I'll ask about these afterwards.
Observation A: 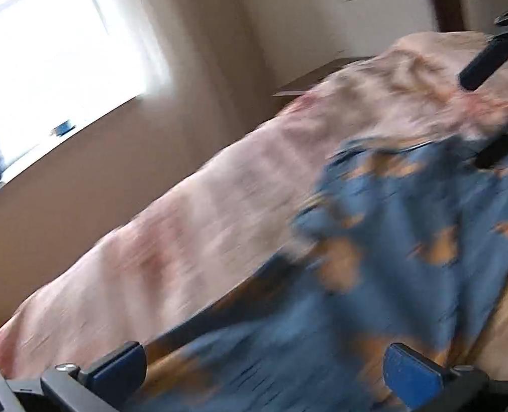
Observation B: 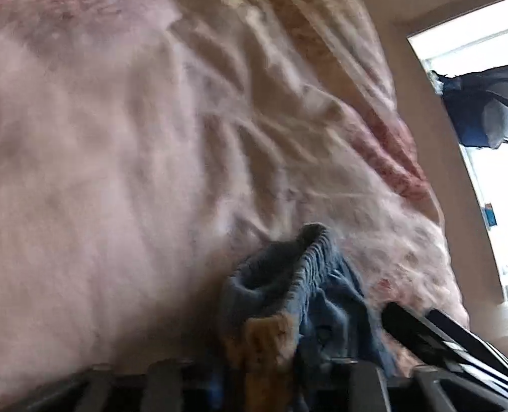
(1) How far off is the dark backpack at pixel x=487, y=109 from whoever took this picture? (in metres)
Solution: 1.31
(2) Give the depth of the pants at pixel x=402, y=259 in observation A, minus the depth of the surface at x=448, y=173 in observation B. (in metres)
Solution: -1.14
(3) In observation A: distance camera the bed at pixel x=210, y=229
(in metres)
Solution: 0.40
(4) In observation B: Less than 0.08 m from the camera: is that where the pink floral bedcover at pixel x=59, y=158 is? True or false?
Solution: false
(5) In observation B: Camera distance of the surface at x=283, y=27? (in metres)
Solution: 0.27
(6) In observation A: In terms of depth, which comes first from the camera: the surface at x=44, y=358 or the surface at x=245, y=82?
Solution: surface at x=44, y=358
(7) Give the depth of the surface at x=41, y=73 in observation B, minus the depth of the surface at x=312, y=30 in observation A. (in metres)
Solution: -1.35
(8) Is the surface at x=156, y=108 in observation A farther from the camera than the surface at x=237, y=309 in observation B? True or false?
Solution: true
